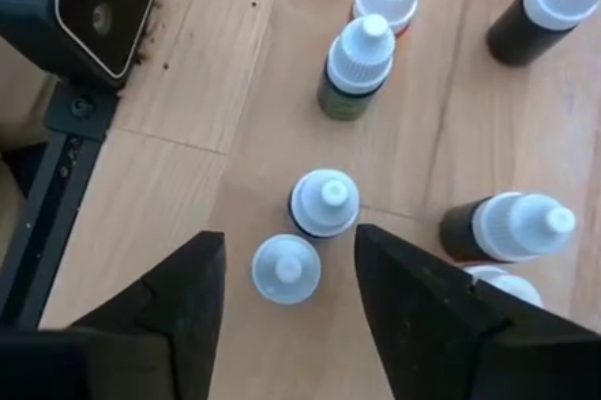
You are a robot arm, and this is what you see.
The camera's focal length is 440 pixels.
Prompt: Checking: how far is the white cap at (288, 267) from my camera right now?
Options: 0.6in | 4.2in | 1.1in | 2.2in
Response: 4.2in

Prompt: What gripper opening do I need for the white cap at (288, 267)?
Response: 0.7in.

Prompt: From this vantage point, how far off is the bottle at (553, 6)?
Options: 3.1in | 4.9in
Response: 4.9in

